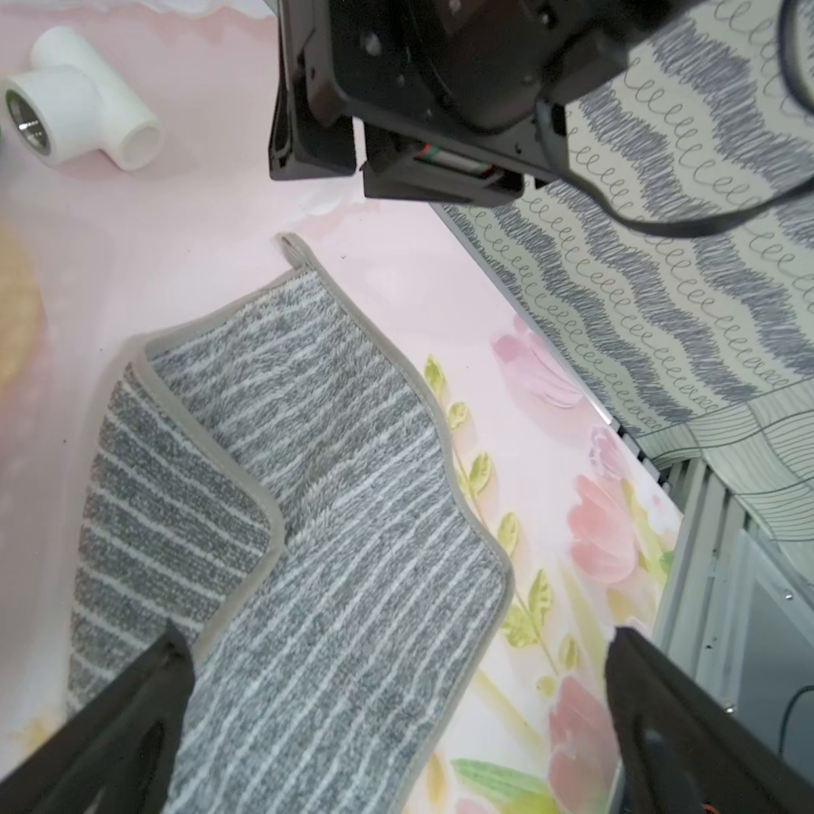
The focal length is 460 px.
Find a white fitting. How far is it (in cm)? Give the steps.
Location: (75, 108)
Edge pixels: (36, 153), (119, 76)
Size in the image = √((119 − 36)² + (153 − 76)²) = 113 px
Actual size ≈ 5.7 cm
Distance from the camera = focal length × actual size / size in the image = 460 × 5.7 / 113 = 23.2 cm
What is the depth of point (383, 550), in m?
0.255
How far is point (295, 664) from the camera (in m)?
0.212
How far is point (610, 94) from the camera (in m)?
0.331
